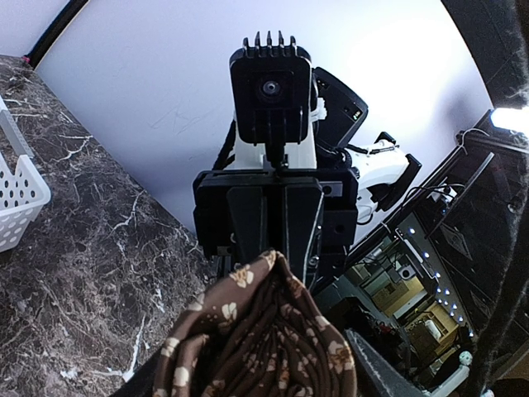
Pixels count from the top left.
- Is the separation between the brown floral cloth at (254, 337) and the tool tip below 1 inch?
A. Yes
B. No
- A
